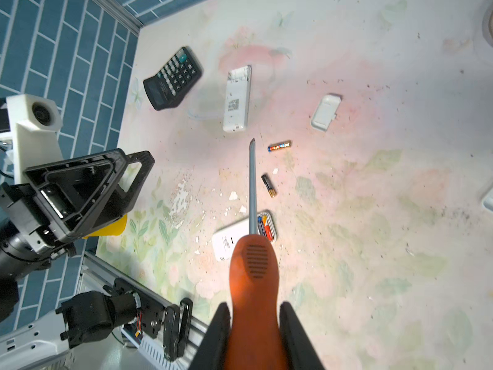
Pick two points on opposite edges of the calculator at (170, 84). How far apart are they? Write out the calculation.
True span: about 15.0 cm
Opposite edges: (150, 102), (196, 62)
Span in the image = sqrt((196 - 150)^2 + (102 - 62)^2) = 61 px
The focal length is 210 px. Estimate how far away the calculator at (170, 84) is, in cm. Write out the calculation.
Distance = focal length * true span / span in the image = 210 * 15.0 / 61 = 51.6 cm
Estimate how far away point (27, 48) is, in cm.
52.1
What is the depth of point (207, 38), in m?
0.522
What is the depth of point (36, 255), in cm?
19.8
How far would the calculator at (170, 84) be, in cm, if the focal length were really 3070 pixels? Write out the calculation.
Distance = focal length * true span / span in the image = 3070 * 15.0 / 61 = 754.9 cm
